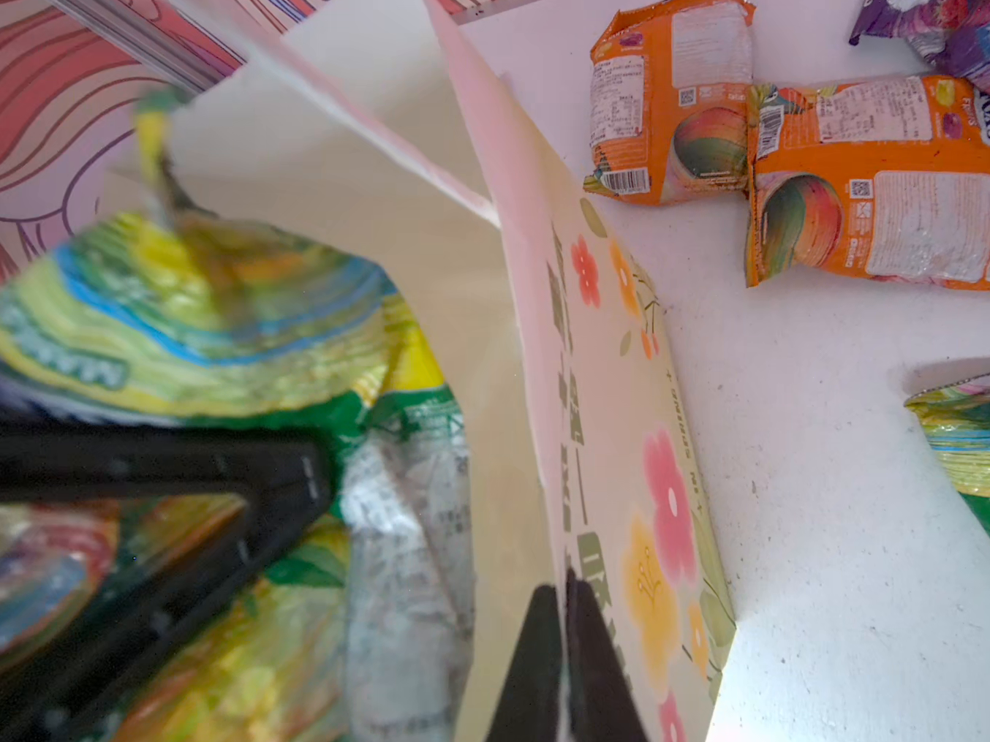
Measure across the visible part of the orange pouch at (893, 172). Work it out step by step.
True size ≈ 11.8 cm
Opposite edges: (891, 279), (895, 79)
Apparent size = √((895 − 891)² + (279 − 79)²) = 200 px
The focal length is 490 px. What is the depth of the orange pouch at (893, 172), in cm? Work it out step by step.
Distance = focal length × true size ÷ apparent size = 490 × 11.8 ÷ 200 = 28.9 cm
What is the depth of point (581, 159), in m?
0.417
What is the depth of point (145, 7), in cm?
60.7
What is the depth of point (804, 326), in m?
0.316
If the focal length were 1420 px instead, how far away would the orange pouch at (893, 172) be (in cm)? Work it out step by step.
Distance = focal length × true size ÷ apparent size = 1420 × 11.8 ÷ 200 = 83.8 cm
